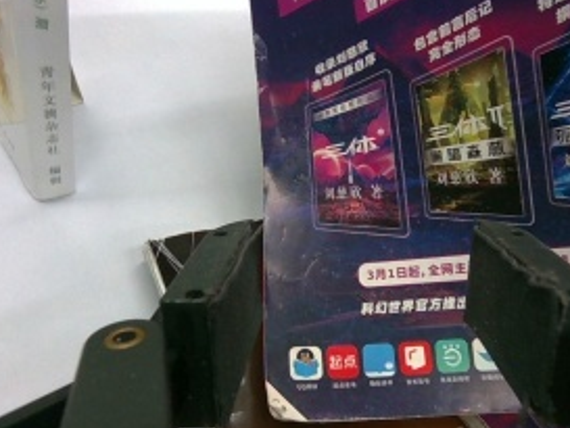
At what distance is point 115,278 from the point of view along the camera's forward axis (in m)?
0.20

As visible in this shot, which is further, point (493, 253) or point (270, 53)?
point (270, 53)

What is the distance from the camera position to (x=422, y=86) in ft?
0.62

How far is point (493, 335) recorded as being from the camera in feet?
0.29

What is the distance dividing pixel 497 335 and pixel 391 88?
137 mm

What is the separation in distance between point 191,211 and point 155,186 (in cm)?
2.4

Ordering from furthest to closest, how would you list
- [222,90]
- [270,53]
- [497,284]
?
[222,90] → [270,53] → [497,284]

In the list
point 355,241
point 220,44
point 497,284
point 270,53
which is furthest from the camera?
point 220,44

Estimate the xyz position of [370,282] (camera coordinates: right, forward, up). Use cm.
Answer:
(3.6, 18.8, -2.9)

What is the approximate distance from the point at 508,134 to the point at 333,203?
79mm

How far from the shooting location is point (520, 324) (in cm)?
7.8

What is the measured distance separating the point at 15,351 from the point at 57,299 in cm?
2.4

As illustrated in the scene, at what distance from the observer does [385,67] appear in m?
0.20

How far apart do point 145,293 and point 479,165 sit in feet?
0.49

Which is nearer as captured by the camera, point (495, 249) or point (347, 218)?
point (495, 249)

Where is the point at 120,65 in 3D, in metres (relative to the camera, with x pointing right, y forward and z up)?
(-0.104, 0.299, 0.094)

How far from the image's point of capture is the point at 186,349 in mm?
73

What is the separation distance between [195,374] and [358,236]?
0.13 m

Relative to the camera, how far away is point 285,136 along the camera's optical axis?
0.22 m

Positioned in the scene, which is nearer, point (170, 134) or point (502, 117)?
point (502, 117)

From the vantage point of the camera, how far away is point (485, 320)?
91 millimetres

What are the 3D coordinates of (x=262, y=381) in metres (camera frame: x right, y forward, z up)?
(-0.009, 0.182, -0.067)

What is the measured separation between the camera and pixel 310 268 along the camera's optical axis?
19.7 cm
